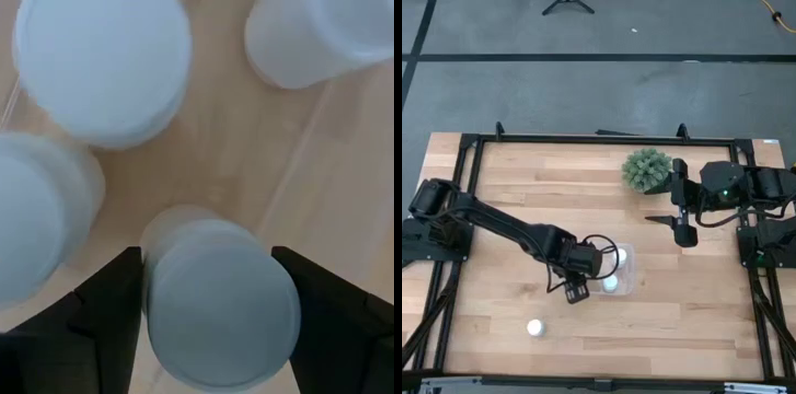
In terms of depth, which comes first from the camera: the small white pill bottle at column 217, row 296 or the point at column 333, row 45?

the small white pill bottle at column 217, row 296

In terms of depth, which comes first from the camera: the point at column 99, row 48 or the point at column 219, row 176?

the point at column 99, row 48

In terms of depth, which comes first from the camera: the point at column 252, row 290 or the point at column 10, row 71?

the point at column 252, row 290

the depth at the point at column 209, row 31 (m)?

approximately 0.152 metres

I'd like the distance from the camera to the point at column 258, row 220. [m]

approximately 0.169 metres

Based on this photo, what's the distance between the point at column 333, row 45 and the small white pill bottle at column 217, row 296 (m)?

approximately 0.080 metres

